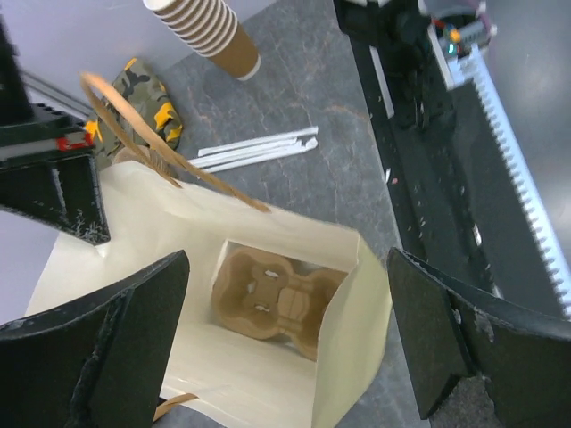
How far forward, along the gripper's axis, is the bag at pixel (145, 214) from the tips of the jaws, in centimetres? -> Roughly 11.9 centimetres.
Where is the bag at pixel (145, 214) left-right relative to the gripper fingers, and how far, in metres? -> Estimate: 0.128 metres to the left.
